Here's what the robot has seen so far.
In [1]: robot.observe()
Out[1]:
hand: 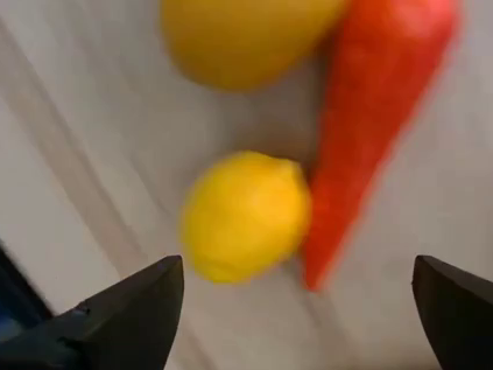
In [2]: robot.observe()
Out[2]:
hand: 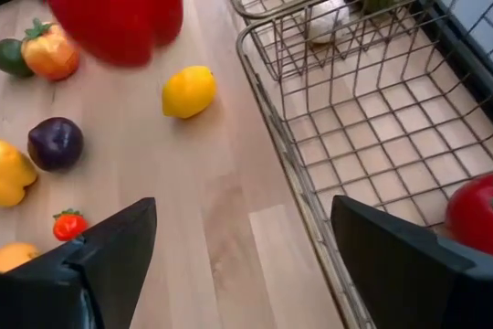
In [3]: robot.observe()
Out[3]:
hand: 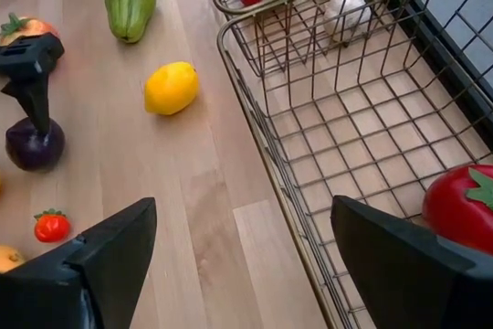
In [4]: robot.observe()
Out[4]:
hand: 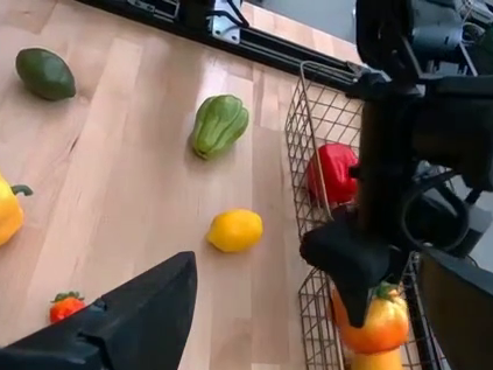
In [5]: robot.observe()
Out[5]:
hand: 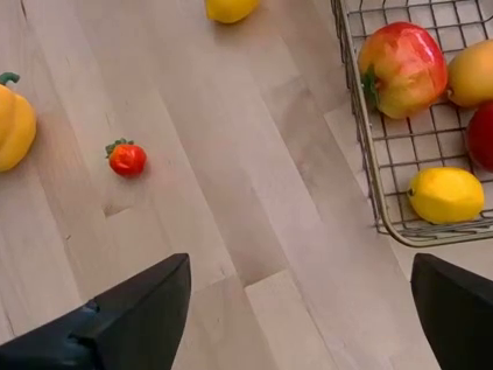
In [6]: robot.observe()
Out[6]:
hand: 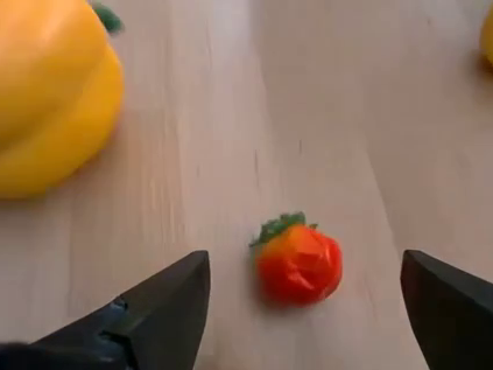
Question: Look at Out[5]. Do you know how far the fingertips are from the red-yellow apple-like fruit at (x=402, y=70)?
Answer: 267 millimeters

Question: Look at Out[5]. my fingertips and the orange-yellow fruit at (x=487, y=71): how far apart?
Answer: 326 millimeters

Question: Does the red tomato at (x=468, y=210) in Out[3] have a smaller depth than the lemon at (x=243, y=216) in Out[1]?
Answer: No

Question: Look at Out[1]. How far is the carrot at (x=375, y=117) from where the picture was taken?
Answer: 151 millimeters

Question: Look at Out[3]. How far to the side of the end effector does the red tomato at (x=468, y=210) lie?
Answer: 175 millimeters to the right

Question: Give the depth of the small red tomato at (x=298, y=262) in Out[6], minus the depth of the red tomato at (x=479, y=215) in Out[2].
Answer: -78 millimeters

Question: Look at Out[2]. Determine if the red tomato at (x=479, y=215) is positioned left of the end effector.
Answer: No

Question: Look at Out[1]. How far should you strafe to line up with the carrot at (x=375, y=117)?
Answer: 31 millimeters to the right

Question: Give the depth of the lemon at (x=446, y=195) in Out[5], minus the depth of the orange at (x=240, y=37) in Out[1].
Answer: 197 millimeters

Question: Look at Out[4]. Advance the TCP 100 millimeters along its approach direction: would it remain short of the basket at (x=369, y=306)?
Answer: Yes

